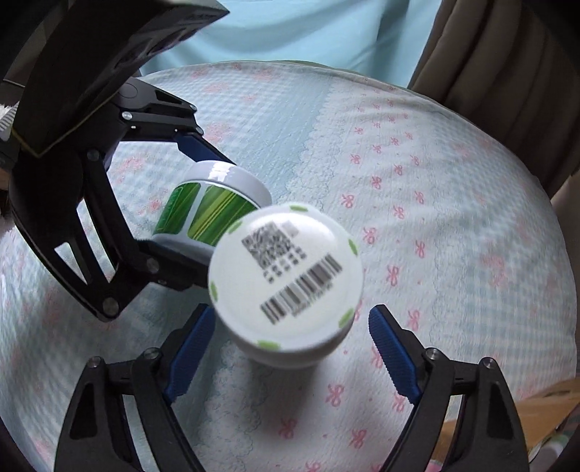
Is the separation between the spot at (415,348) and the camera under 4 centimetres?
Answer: nope
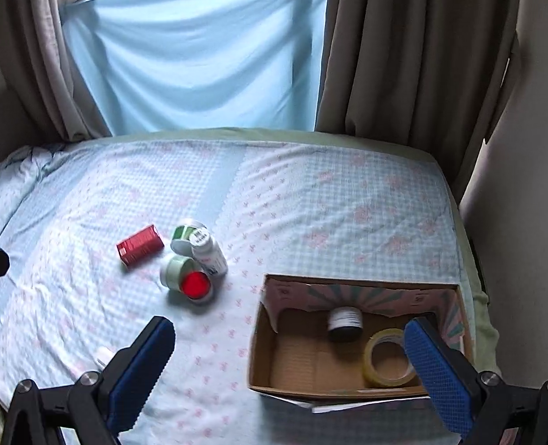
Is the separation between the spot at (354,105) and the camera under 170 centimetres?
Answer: yep
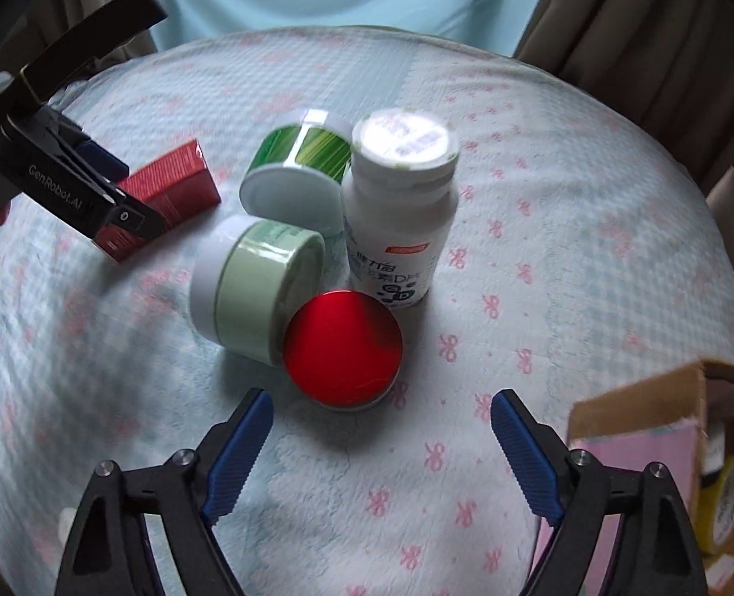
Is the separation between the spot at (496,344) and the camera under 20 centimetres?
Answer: yep
